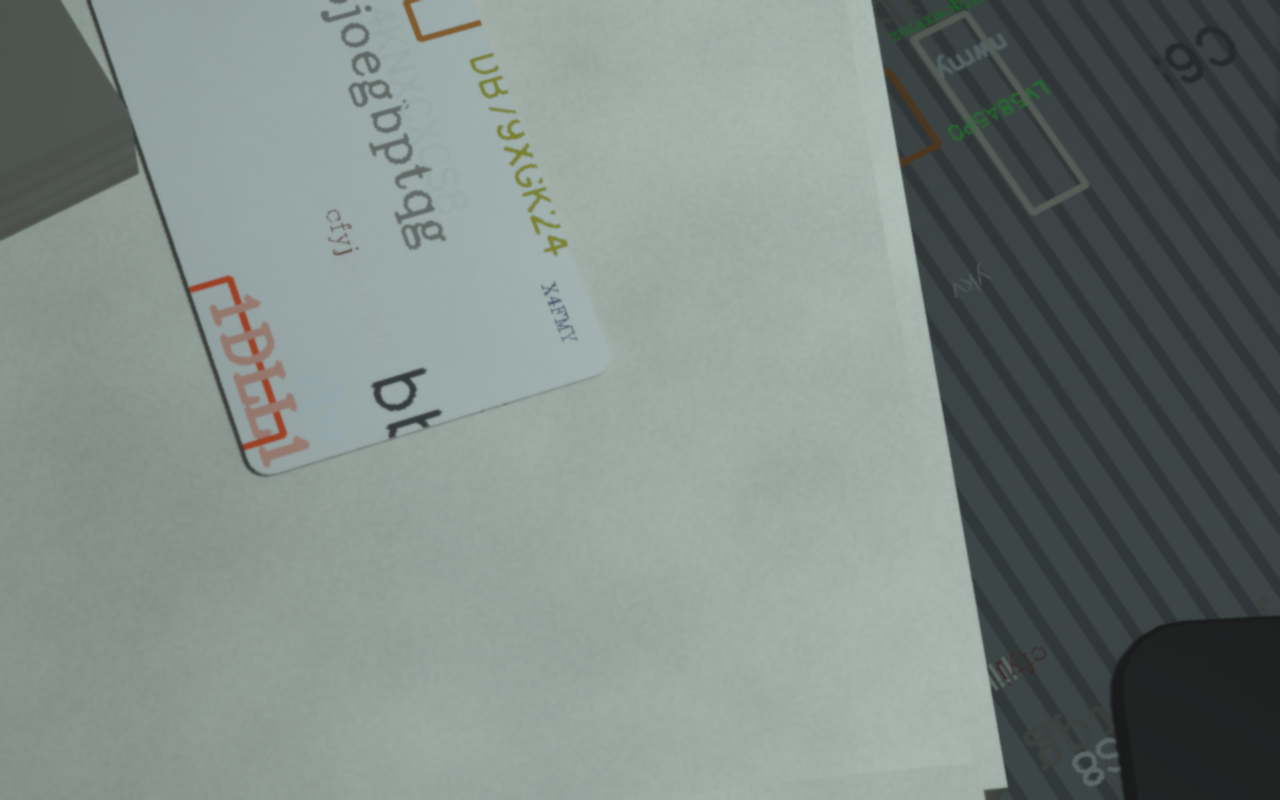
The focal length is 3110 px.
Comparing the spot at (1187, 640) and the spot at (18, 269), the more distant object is the spot at (1187, 640).
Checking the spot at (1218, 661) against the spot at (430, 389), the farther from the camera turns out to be the spot at (1218, 661).
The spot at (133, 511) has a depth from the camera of 43.3 centimetres.
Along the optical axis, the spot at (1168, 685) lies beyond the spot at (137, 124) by 54.6 centimetres.
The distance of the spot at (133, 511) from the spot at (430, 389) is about 4.5 centimetres.
